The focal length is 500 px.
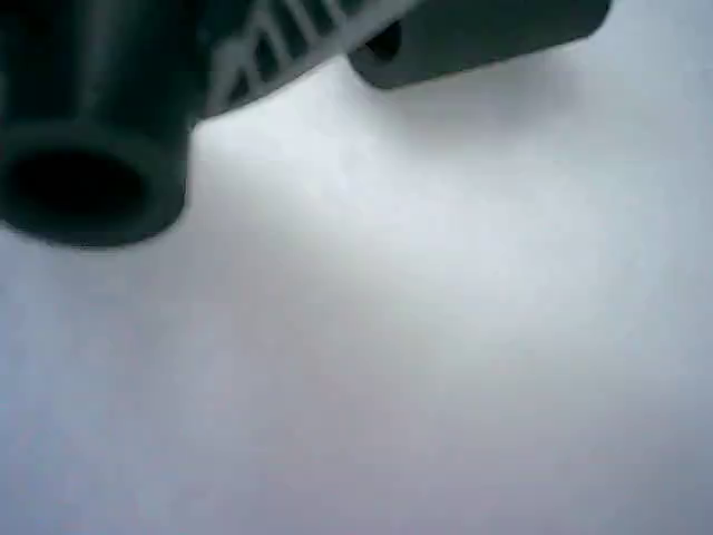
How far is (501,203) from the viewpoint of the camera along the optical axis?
0.14 metres

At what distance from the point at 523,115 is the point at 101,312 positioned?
0.464ft

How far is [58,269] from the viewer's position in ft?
0.52

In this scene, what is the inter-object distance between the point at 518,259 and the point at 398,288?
0.120 ft

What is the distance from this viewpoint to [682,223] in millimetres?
143

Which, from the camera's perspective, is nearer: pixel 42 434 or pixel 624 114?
pixel 624 114

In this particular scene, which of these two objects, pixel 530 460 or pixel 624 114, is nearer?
pixel 624 114

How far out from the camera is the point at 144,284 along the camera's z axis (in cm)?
16.0

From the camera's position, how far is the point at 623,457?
18.3cm

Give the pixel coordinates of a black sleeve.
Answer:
[81,177]

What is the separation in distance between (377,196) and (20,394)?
0.15 metres

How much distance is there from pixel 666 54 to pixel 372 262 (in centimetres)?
9.1

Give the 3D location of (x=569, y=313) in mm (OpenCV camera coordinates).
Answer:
(68, 17, 157)

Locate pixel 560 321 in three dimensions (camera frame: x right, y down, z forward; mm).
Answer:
(66, 19, 158)

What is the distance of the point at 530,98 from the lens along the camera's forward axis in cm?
13.0

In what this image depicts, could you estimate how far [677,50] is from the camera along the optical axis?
0.403 feet

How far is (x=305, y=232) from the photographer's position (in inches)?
5.83
